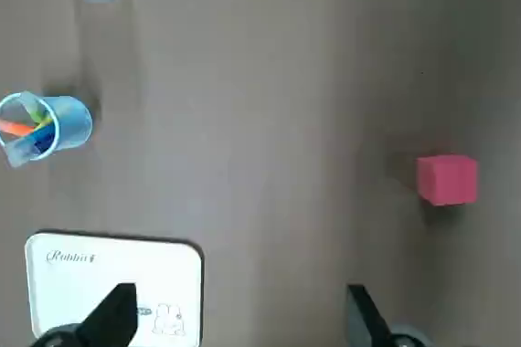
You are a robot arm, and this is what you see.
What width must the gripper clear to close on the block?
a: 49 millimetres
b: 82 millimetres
b: 82 millimetres
